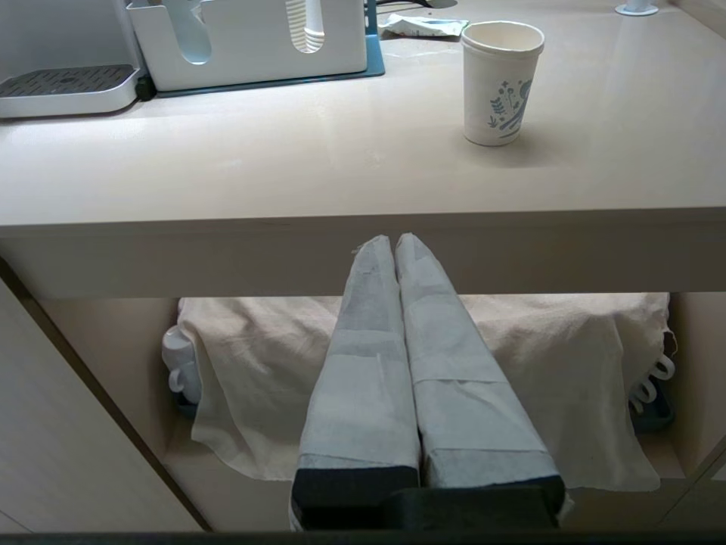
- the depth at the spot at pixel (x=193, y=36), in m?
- 0.596 m
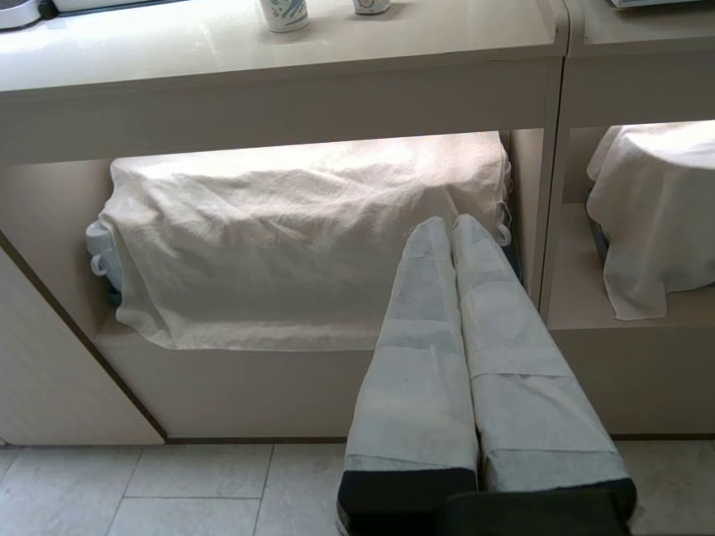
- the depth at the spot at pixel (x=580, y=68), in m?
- 0.572 m
